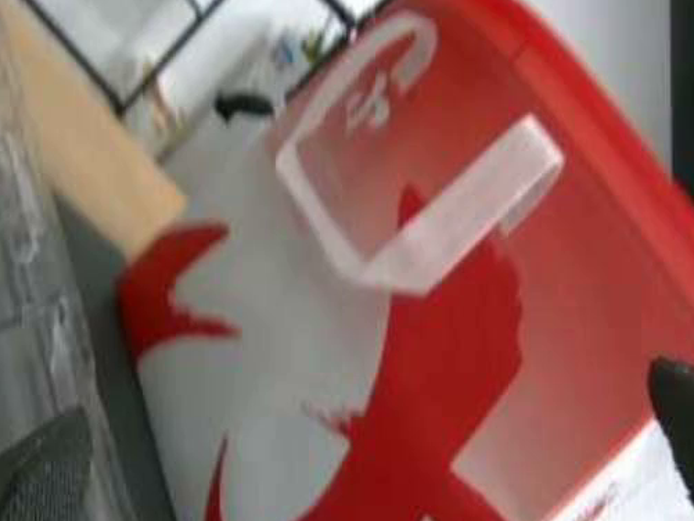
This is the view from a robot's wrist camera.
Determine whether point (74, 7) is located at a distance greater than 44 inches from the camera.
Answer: yes
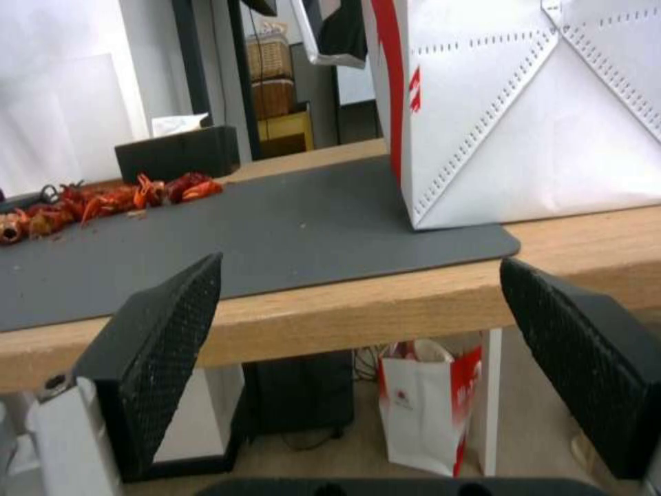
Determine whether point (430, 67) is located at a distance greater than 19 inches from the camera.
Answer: no
